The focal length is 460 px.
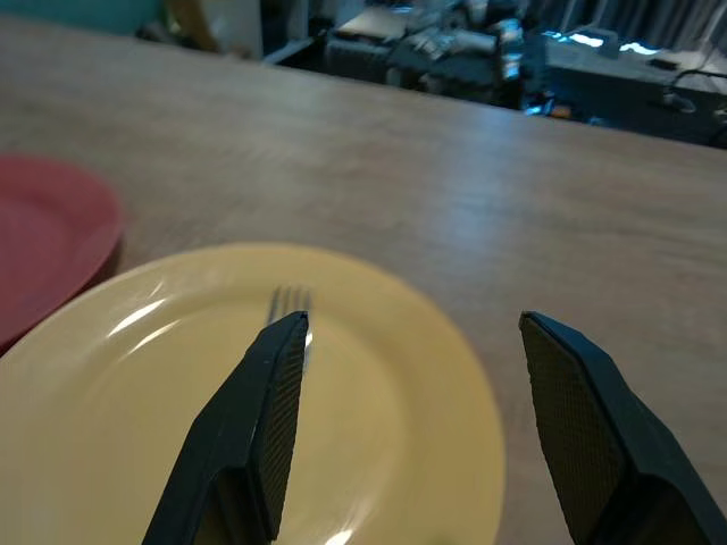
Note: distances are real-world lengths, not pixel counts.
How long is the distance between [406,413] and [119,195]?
23.0 cm

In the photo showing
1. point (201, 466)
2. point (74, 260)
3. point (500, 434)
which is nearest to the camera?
point (201, 466)

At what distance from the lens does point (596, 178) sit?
35.5cm

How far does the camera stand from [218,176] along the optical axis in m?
0.323

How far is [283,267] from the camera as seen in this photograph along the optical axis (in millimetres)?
231

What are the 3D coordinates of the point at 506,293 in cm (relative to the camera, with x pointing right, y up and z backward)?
(7.9, -1.5, -25.4)

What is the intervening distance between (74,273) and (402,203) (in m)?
0.195

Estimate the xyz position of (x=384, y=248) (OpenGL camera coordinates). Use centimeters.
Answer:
(1.3, 1.1, -27.8)

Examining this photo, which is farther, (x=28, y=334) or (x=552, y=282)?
(x=552, y=282)

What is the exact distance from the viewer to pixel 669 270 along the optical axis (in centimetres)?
27.8

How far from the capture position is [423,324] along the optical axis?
0.205m

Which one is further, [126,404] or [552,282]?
[552,282]

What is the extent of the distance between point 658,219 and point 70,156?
0.414m

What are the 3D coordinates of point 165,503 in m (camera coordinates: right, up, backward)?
(-0.028, -0.034, -0.065)

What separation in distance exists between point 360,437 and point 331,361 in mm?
36

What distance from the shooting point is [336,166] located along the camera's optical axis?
0.346 meters

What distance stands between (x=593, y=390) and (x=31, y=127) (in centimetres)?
43.1

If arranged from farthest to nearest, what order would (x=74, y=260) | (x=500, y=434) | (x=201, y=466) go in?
(x=74, y=260), (x=500, y=434), (x=201, y=466)

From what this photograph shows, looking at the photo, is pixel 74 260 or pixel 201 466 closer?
pixel 201 466

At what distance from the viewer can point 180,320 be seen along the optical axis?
211 millimetres

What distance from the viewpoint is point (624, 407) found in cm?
7.3

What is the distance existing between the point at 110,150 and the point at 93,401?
0.736ft

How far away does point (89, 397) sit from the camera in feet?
0.595
